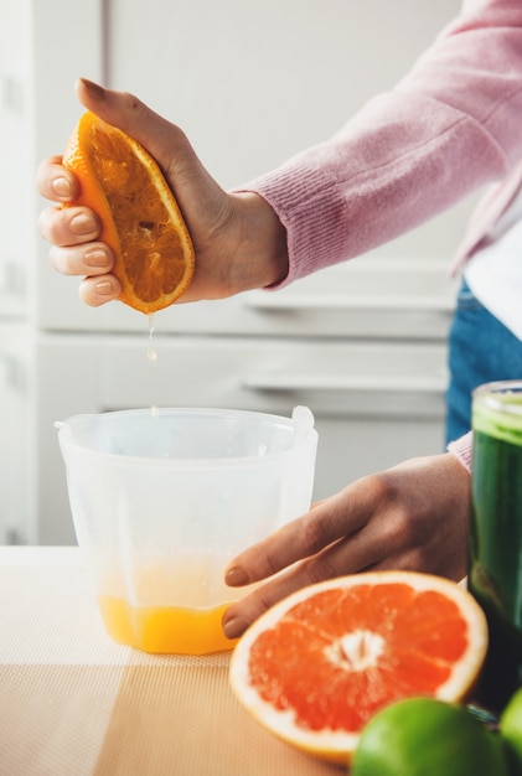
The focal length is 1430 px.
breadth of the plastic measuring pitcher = 0.14m
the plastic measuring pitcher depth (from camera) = 0.77m
